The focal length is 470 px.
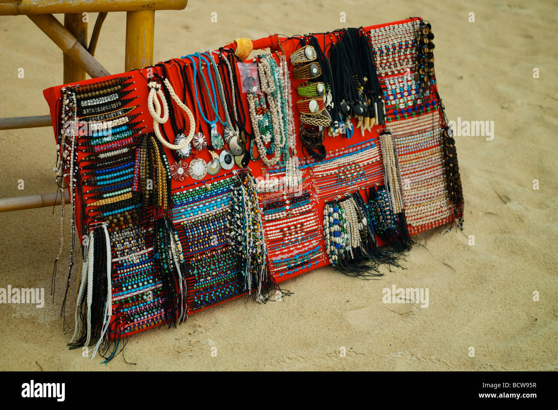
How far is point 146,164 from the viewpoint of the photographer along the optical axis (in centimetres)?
204

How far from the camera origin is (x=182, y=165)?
219 centimetres

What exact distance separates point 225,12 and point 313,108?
336 cm

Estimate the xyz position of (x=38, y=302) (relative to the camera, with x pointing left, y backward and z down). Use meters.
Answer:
(1.18, -2.33, 0.48)

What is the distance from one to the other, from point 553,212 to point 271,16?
3491mm

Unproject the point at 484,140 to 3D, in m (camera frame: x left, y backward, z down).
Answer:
(-1.68, -3.86, -0.53)

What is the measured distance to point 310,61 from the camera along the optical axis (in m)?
2.35

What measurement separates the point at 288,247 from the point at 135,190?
2.83ft

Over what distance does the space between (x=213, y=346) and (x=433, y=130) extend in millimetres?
1773

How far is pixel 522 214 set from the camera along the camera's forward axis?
3104 millimetres

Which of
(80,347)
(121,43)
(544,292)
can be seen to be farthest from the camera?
(121,43)

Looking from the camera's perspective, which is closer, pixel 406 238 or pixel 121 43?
pixel 406 238

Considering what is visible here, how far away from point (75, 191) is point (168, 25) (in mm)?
3443

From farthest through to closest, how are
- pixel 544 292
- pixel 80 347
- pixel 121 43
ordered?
pixel 121 43
pixel 544 292
pixel 80 347

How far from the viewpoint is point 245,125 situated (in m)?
2.33

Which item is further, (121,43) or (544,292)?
(121,43)

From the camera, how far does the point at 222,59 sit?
7.32 ft

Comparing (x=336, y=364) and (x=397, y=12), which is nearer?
(x=336, y=364)

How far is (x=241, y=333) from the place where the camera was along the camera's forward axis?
225 cm

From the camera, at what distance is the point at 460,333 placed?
2303mm

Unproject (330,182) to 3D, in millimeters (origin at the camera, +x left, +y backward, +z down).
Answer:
(-282, -2604, -122)

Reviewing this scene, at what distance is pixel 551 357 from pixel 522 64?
357cm

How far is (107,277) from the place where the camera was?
2047 mm
